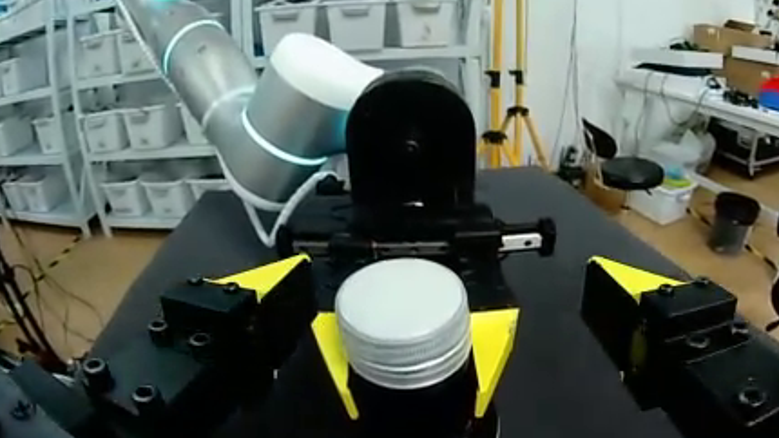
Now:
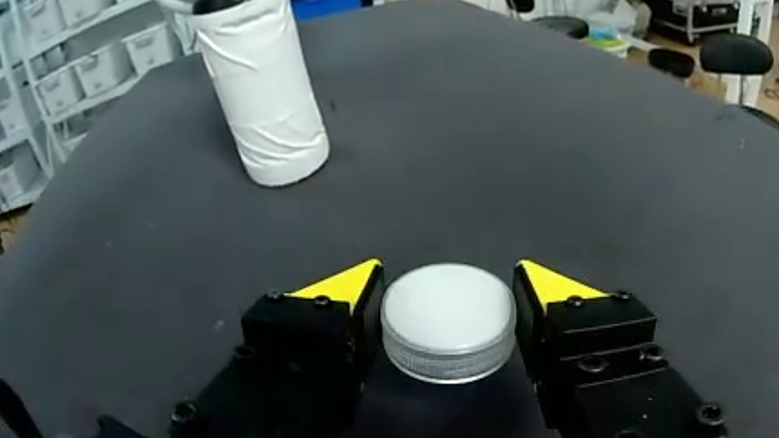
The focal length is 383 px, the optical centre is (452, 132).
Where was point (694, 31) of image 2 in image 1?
[756, 164]
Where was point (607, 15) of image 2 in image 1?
[673, 146]
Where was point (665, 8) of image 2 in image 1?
[730, 139]
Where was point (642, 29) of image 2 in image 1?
[705, 162]
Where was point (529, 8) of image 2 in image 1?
[612, 153]
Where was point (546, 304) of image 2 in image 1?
on the gripper
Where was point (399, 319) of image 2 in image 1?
moved
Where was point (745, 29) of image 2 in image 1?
out of view
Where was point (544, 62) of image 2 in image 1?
hidden
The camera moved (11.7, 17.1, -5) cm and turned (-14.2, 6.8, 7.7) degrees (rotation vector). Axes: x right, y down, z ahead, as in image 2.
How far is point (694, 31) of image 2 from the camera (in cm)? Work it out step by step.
Same point in image 1: (756, 164)
Lens distortion: too large to triangulate
Depth by eye ≈ 273.9 cm
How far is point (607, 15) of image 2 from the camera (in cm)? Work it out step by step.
Same point in image 1: (673, 146)
Lens distortion: too large to triangulate
Depth by eye ≈ 269.8 cm
